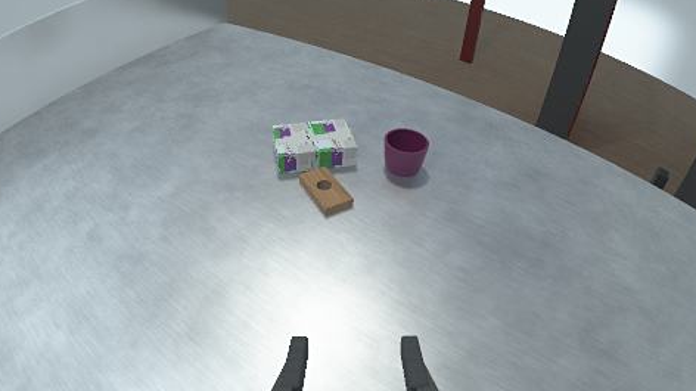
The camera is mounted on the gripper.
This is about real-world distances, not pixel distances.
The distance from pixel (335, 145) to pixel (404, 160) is 78 millimetres.
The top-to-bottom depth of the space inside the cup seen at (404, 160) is 32 millimetres.
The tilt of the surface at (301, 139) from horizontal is 0 deg.
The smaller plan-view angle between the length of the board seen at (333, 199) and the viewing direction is 33 deg.
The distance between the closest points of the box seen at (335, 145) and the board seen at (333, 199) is 6 millimetres.
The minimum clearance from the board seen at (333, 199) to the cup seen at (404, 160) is 63 millimetres.
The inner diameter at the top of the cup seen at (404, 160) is 45 millimetres.
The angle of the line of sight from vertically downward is 48 deg.
